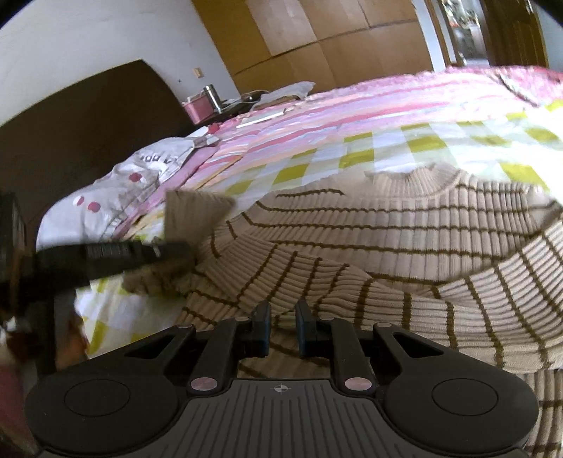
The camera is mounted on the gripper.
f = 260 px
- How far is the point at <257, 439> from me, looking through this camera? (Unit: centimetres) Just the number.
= 3.9
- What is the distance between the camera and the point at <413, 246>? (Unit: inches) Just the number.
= 7.9
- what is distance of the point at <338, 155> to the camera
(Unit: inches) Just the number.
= 16.2
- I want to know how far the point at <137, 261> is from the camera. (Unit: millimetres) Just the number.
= 140
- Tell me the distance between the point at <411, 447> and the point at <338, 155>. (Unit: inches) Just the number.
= 16.8
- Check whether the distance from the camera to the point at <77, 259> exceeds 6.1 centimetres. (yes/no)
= yes
